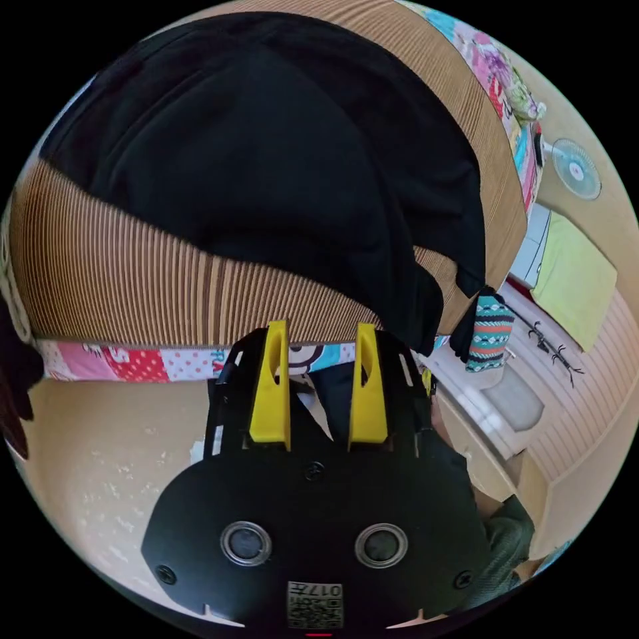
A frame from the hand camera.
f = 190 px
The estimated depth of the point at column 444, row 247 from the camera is 0.32 m.
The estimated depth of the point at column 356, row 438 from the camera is 0.06 m.
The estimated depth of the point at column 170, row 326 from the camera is 0.17 m.
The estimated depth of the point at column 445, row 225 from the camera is 0.28 m.
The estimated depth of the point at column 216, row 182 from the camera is 0.10 m.
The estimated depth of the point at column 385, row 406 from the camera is 0.07 m.
